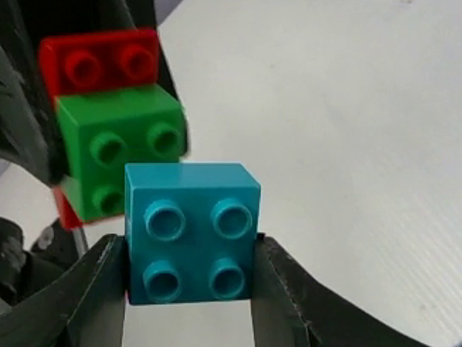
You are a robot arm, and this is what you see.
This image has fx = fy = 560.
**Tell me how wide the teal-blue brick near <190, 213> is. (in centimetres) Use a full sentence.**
Width-wise, the teal-blue brick near <190, 213> comes in at 3.1 centimetres.

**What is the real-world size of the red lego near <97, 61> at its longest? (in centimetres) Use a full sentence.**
The estimated length of the red lego near <97, 61> is 3.4 centimetres.

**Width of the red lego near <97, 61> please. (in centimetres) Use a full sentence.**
The true width of the red lego near <97, 61> is 1.6 centimetres.

